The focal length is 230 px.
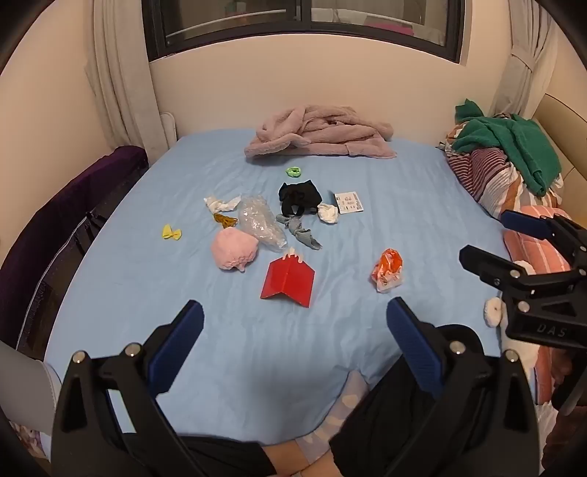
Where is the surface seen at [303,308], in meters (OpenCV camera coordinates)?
(0.017, 0.141, 0.440)

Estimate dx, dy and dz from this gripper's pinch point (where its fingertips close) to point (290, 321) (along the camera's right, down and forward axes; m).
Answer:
(-0.010, 0.128, 0.293)

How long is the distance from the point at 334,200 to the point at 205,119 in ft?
2.859

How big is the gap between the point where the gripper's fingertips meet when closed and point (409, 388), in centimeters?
28.7

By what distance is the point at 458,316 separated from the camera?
400 mm

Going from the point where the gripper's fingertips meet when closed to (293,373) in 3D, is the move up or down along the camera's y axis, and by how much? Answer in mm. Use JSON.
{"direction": "down", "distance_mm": 210}

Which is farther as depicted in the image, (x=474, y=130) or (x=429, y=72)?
(x=429, y=72)

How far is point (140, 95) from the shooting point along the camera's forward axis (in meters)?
0.740

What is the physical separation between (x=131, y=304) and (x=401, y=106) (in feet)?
4.133

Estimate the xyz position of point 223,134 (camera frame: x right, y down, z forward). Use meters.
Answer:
(-0.360, -0.526, 1.006)

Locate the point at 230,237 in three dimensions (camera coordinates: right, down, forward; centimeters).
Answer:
(-14.0, -0.3, 47.7)

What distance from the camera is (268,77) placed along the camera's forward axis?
83.7 cm

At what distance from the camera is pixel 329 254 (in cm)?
52.4

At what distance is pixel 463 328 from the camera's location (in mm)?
269

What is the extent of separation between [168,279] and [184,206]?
0.265m

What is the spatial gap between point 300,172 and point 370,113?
0.531 metres

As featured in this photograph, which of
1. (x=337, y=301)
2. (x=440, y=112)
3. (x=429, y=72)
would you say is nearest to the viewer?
(x=337, y=301)

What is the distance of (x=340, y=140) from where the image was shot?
81.8cm

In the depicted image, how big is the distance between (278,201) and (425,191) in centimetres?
51.0

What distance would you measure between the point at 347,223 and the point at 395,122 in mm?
698

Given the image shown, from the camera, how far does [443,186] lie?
2.335ft

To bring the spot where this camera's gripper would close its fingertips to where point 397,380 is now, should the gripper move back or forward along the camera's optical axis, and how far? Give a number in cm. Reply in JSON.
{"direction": "forward", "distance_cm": 14.4}

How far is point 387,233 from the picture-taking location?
1.843 feet

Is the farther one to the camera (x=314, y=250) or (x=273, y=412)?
(x=314, y=250)

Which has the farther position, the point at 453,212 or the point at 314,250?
the point at 453,212

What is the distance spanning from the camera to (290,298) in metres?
0.457

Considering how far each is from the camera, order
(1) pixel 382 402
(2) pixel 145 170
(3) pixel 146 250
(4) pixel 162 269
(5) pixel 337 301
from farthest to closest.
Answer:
(2) pixel 145 170 → (3) pixel 146 250 → (4) pixel 162 269 → (5) pixel 337 301 → (1) pixel 382 402
